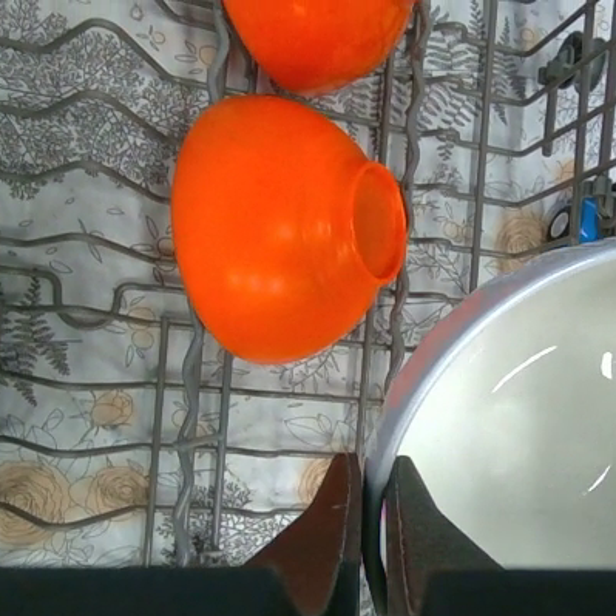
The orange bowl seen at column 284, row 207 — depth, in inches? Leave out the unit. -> 9.4
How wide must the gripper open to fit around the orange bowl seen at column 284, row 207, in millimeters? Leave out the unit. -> 91
